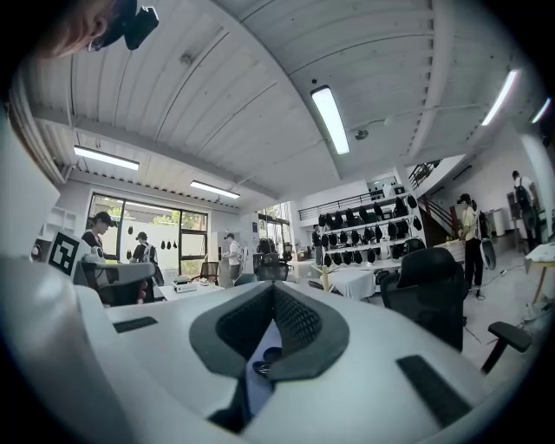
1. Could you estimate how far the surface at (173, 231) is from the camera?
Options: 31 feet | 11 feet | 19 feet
11 feet
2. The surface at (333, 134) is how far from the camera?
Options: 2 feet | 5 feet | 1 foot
5 feet
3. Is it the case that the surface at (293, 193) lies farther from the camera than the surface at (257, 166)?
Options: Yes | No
Yes
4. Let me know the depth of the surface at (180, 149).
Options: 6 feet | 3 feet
6 feet
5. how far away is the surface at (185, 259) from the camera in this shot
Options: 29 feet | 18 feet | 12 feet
12 feet
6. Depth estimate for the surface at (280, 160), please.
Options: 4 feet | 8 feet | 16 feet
8 feet
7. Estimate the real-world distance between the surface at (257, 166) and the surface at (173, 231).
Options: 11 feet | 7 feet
11 feet
